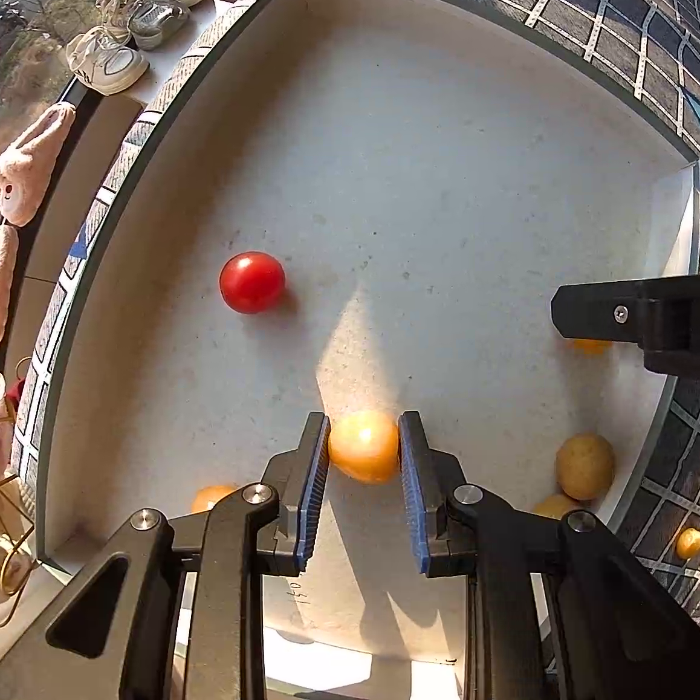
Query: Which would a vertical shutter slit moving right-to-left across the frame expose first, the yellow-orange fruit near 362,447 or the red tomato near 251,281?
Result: The yellow-orange fruit
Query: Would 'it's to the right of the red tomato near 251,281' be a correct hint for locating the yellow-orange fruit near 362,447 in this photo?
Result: Yes
